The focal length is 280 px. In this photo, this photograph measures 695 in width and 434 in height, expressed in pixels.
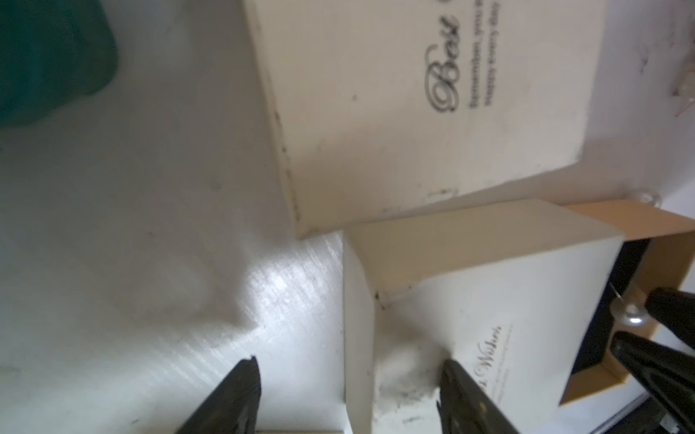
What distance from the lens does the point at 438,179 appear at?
0.212ft

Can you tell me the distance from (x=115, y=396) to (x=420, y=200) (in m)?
0.120

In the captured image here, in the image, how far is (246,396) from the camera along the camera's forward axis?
8.5 cm

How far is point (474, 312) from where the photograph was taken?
0.288ft

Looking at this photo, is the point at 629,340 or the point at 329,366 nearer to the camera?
the point at 329,366

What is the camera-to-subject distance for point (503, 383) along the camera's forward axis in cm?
11.1

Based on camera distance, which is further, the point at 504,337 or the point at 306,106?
the point at 504,337

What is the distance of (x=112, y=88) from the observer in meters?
0.069

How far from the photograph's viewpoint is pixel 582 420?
232 millimetres

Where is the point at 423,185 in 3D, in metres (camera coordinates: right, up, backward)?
(0.017, 0.007, -0.064)

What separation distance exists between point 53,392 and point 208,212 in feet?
0.247

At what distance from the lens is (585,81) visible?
68 millimetres

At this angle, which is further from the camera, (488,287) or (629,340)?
(629,340)

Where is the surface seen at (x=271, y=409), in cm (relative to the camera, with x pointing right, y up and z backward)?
(-3.3, -7.8, -12.4)

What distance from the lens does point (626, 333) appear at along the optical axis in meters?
0.150

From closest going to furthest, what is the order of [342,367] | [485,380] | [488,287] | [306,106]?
[306,106], [488,287], [485,380], [342,367]

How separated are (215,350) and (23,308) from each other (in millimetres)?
54

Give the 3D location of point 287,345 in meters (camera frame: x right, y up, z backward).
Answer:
(-0.024, -0.048, -0.114)

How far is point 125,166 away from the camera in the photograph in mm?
76

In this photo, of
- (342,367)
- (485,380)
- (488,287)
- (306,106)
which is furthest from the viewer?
(342,367)

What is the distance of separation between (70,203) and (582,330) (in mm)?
176
